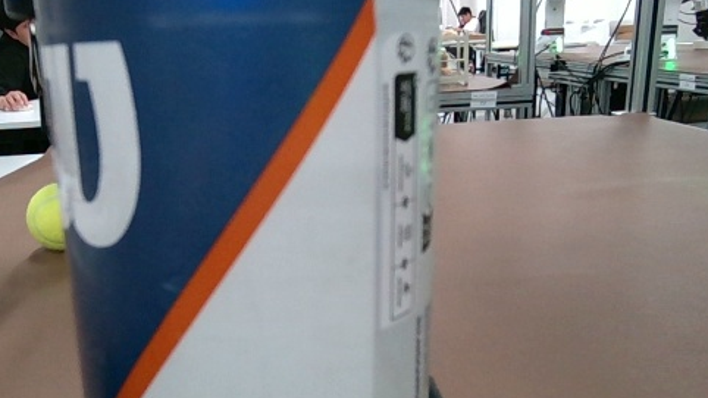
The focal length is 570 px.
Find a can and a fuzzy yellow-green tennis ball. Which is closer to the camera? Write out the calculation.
Can: pixel (238, 33), depth: about 7.8 cm
Fuzzy yellow-green tennis ball: pixel (43, 216), depth: about 54.6 cm
Comparison: 7.8 < 54.6
Answer: can
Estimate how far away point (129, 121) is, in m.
0.084
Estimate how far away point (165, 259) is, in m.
0.088
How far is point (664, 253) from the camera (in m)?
0.478
